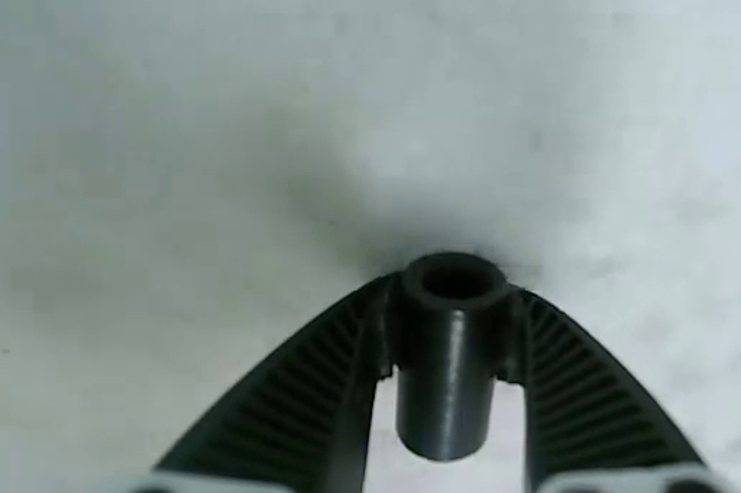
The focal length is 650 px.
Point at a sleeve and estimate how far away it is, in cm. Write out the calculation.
Location: (452, 357)
Endpoints: (445, 460), (463, 254)
Apparent span = √((463 - 445)² + (460 - 254)²) = 207 px
Actual span ≈ 4.1 cm
Depth = focal length × actual span / apparent span = 650 × 4.1 / 207 = 12.9 cm
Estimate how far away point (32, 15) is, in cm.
11.0
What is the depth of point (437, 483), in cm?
16.2
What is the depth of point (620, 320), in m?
0.136
